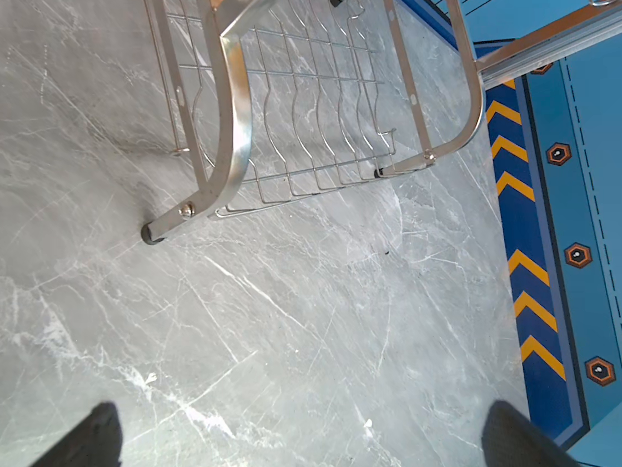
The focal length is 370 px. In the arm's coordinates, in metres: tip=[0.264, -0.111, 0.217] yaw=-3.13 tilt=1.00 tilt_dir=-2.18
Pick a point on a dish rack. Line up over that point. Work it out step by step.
Dish rack: at (261, 4)
Spot straight below the gripper: (86, 368)
Offset right in the image ≈ 0.003 m
Offset up in the image ≈ 0.144 m
Image right, in the arm's axes = (cos(yaw), sin(yaw)) = (cos(-3.13), sin(-3.13)) = (-1.000, -0.012)
Image up, in the arm's axes = (-sin(yaw), cos(yaw)) = (0.012, -1.000)
Move = offset right × image right + offset up × image up = 0.003 × (-1.000, -0.012) + 0.144 × (0.012, -1.000) = (-0.001, -0.144) m
New position = tip + move = (0.264, -0.111) + (-0.001, -0.144) = (0.263, -0.255) m
Distance to move = √((-0.001)² + (-0.144)²) = 0.144 m
Lined up before moving (within 0.02 m)? 0.144 ≥ 0.02, so no
